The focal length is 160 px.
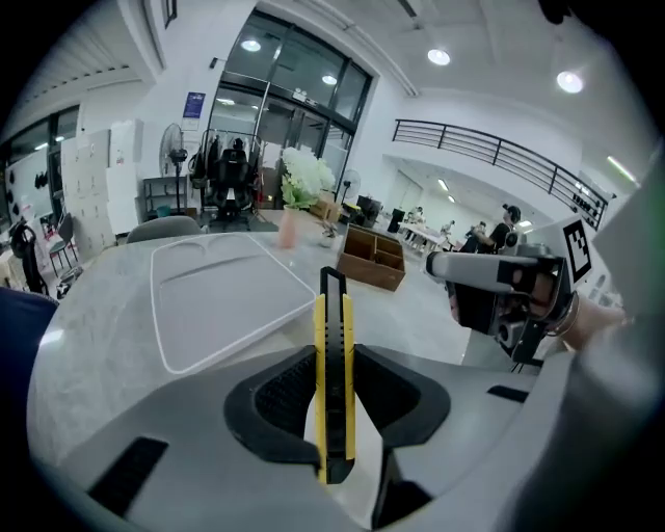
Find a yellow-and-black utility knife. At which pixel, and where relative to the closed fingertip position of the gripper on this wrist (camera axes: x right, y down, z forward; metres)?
(334, 342), offset (-0.007, -0.004, -0.013)

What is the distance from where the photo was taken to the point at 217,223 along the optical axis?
7.234ft

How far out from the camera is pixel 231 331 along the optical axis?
0.151 m

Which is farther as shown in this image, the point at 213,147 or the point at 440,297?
the point at 213,147

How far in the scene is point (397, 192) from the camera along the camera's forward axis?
16.231 feet

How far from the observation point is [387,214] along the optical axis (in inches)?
198.16

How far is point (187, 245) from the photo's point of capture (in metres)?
0.235

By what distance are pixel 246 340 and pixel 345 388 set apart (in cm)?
11.9

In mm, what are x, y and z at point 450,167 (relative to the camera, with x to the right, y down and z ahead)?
(2947, -2483, 2970)

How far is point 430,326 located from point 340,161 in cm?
479.7

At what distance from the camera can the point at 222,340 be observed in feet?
0.457

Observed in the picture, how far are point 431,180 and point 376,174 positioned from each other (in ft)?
5.849

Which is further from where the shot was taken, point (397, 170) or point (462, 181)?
point (397, 170)

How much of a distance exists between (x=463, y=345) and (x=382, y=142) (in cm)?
552.6

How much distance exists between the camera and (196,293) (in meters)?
0.175

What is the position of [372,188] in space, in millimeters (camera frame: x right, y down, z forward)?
(1317, -2571, 4722)

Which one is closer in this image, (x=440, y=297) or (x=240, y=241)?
(x=240, y=241)

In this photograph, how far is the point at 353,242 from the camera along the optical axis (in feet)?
1.656
